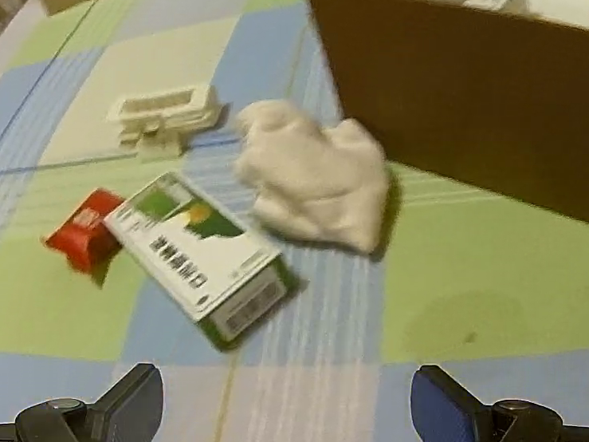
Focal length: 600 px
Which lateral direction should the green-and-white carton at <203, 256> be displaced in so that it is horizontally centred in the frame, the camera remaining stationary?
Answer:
right
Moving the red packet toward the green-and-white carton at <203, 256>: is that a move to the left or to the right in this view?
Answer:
right
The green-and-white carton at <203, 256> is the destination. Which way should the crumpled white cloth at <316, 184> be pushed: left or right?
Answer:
left
